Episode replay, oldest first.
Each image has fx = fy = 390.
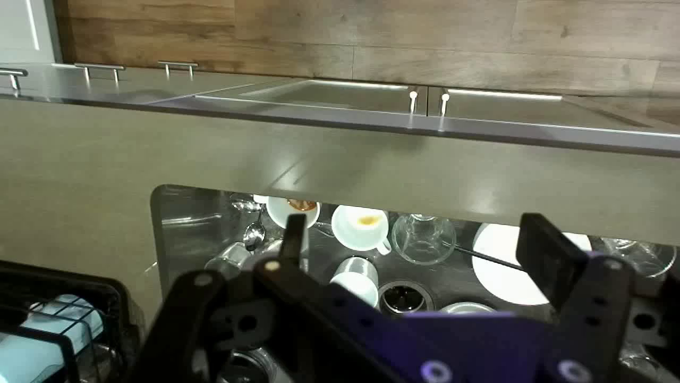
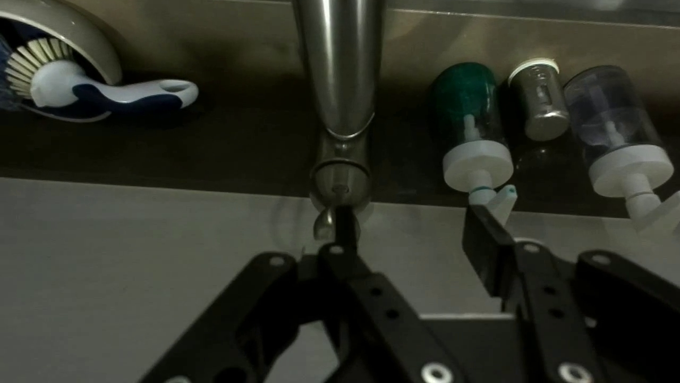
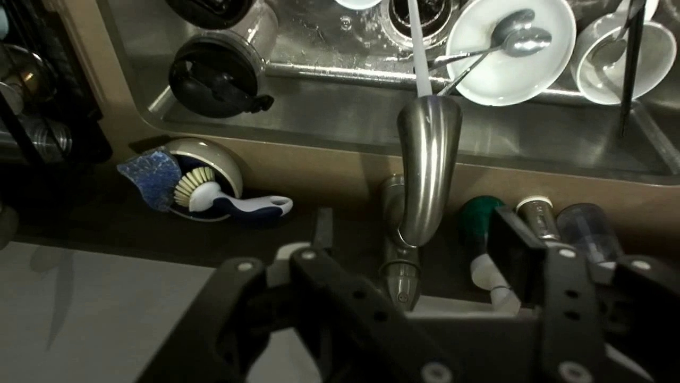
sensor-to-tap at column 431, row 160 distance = 290mm
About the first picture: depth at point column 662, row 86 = 1204mm
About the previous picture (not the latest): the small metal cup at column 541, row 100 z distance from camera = 358mm
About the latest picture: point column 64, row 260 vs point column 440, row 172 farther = point column 64, row 260
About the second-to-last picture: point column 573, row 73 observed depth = 390mm
